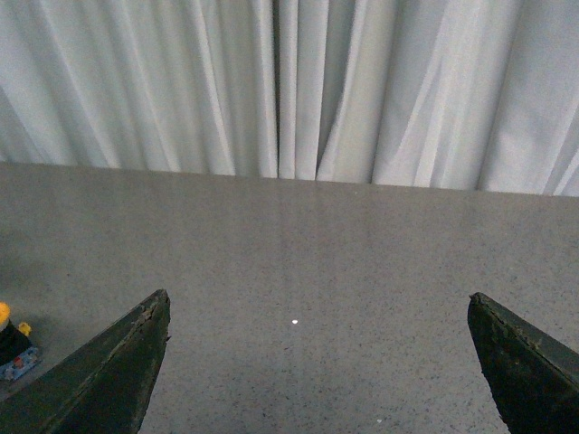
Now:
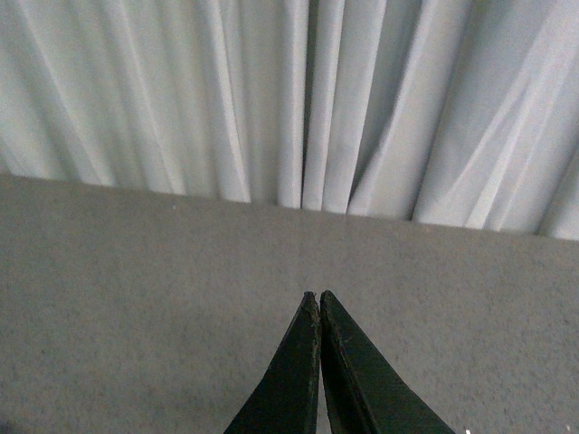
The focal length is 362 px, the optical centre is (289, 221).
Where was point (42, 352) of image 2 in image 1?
[69, 276]
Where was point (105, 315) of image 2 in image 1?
[116, 252]
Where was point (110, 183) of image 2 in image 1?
[117, 166]
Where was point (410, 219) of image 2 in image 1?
[369, 182]
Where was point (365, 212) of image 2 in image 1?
[331, 178]
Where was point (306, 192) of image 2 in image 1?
[281, 164]
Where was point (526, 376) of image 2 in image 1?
[444, 277]
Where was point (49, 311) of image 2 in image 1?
[71, 252]
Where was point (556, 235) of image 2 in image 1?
[488, 189]
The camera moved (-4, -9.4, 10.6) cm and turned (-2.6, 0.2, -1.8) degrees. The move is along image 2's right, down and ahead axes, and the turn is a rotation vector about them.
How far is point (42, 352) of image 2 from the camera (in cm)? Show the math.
In image 1: (69, 276)
Lens distortion: small
Corrected for the turn = (69, 276) rotated by (2.6, -0.2, 1.8) degrees = (67, 252)
Shift in y = 252 − 352 = -100 px
Pixels from centre = 252 − 221 = 31 px
Depth = (focal length × move down − pixels from centre × move ahead) ÷ shift = (362 × (-9.4) − 31 × 10.6) ÷ (-100) = (-3402.8 − 328.6) ÷ (-100) = -3731.4 ÷ (-100) = 37.3 cm
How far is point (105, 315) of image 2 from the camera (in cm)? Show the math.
In image 1: (116, 252)
Lens distortion: small
Corrected for the turn = (116, 252) rotated by (2.6, -0.2, 1.8) degrees = (114, 230)
Shift in y = 230 − 315 = -85 px
Pixels from centre = 230 − 221 = 9 px
Depth = (focal length × move down − pixels from centre × move ahead) ÷ shift = (362 × (-9.4) − 9 × 10.6) ÷ (-85) = (-3402.8 − 95.4) ÷ (-85) = -3498.2 ÷ (-85) = 41.2 cm
